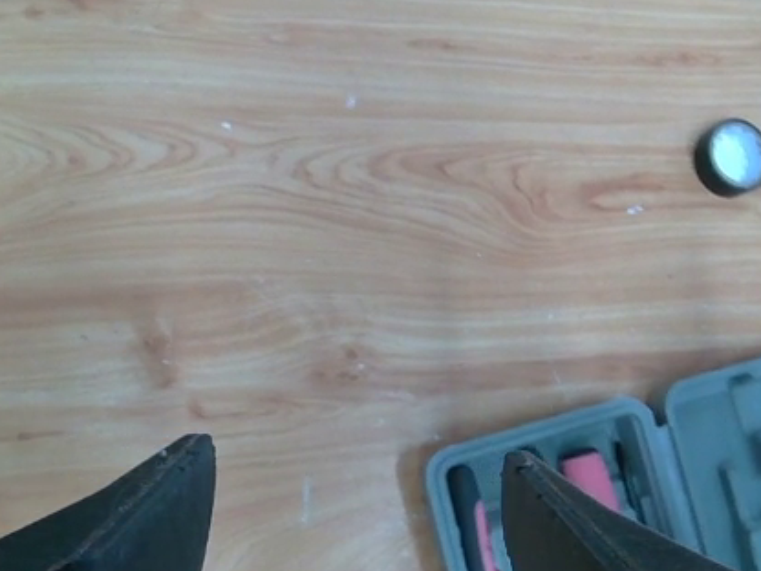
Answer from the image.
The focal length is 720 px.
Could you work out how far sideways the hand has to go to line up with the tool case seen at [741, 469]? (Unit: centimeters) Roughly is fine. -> 20 centimeters to the right
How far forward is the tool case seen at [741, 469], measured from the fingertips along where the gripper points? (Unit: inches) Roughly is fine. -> 5 inches
